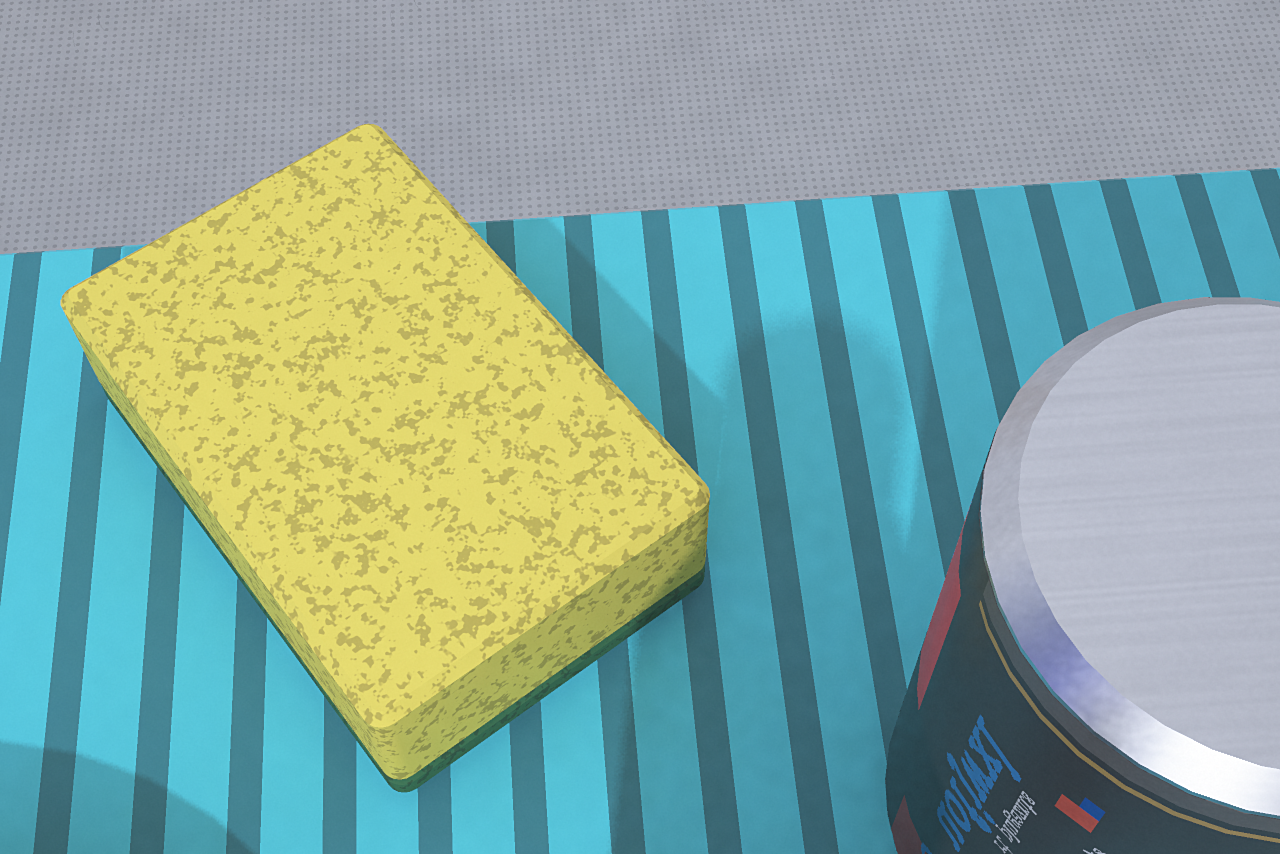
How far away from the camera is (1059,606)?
208 millimetres

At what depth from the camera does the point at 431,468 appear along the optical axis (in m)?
0.304

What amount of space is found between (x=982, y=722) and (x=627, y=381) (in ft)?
0.462

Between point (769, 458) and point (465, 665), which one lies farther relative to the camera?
point (769, 458)

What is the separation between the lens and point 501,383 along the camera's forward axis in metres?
0.313

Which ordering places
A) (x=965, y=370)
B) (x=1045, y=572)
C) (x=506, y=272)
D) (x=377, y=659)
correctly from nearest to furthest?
(x=1045, y=572), (x=377, y=659), (x=506, y=272), (x=965, y=370)

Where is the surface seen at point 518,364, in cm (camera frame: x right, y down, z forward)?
(-2.2, -1.1, 31.5)

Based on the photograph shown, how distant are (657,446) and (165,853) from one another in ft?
0.371

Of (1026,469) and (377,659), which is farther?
(377,659)

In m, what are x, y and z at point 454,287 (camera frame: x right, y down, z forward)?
(-0.035, -0.026, 0.324)

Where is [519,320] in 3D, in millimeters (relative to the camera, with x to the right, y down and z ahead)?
(-22, -20, 320)

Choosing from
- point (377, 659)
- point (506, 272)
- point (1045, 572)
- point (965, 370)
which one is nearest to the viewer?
point (1045, 572)

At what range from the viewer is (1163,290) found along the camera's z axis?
1.203ft

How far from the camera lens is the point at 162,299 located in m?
0.323

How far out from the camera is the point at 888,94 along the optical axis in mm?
1552

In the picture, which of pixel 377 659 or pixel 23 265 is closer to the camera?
pixel 377 659

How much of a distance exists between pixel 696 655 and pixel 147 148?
1.312 meters

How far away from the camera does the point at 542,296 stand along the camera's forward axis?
14.42 inches

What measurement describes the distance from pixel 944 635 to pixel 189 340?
15.3cm

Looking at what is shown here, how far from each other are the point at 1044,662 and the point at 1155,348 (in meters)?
0.048

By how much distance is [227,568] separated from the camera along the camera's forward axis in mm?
333

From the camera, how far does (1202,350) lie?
0.745 feet

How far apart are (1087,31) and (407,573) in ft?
4.689
